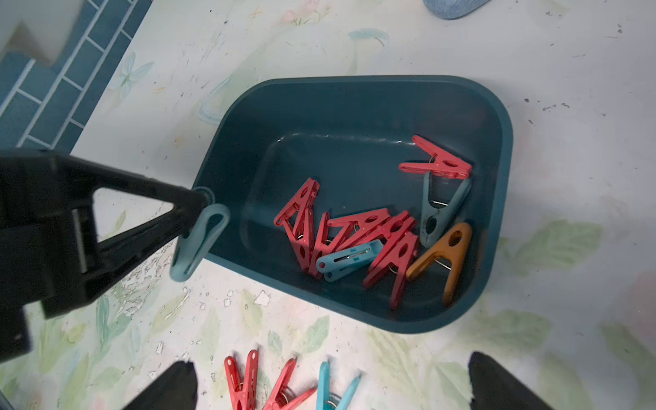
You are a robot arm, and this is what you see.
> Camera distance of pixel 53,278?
About 10.4 centimetres.
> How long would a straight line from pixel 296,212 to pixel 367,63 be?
18.0 centimetres or so.
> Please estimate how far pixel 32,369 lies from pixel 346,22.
About 58.5 centimetres.
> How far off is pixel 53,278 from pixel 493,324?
24.5 centimetres or so.
